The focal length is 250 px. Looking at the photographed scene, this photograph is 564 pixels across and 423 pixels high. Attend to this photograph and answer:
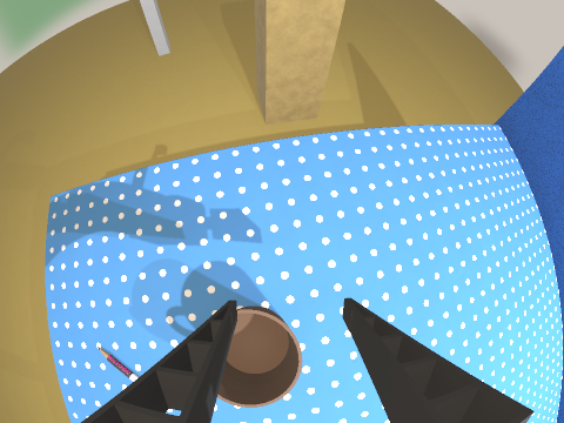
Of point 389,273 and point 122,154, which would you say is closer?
point 389,273

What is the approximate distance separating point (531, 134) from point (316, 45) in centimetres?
97.2

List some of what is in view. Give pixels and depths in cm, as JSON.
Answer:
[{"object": "pen", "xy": [119, 366], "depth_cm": 23.2}, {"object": "mug", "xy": [260, 360], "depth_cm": 26.0}]

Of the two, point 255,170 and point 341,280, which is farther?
point 255,170

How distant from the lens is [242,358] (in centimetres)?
25.9

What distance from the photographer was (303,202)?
1.105 ft

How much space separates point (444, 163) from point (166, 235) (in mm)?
473

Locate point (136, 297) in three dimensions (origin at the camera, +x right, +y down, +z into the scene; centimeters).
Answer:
(-19.2, 11.5, 27.7)

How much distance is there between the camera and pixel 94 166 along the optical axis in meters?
1.34

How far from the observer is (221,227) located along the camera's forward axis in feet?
1.04

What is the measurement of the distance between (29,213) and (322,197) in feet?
6.98

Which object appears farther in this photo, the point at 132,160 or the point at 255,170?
the point at 132,160

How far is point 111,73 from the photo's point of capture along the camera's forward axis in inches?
66.04

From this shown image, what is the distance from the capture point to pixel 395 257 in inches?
12.49

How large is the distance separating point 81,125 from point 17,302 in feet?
4.86

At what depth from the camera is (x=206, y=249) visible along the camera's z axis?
30.7cm

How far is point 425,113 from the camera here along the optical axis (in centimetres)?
166.0

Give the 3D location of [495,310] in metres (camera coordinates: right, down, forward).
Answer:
(0.369, 0.169, 0.292)
